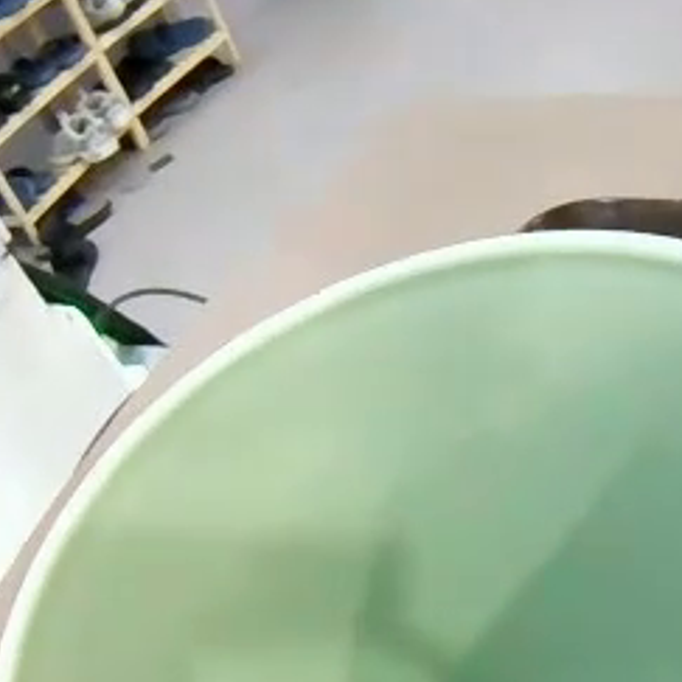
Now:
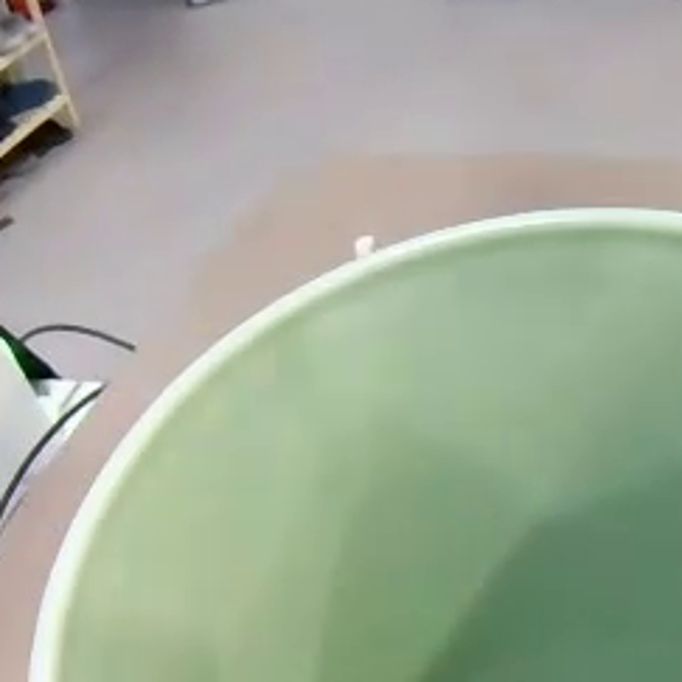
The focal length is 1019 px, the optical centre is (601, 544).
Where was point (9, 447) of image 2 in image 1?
[85, 423]
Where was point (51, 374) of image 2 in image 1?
[148, 339]
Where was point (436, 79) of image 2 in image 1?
[602, 8]
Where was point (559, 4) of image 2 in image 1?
out of view
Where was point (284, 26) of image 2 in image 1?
out of view
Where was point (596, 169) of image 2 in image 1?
out of view
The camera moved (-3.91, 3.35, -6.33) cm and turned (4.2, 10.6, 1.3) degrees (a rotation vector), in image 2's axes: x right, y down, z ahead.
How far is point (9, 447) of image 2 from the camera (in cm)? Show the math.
Same point in image 1: (85, 423)
Lens distortion: too large to triangulate
Depth ≈ 52.0 cm
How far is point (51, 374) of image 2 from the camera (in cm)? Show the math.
Same point in image 1: (148, 339)
Lens distortion: too large to triangulate
Depth ≈ 65.0 cm
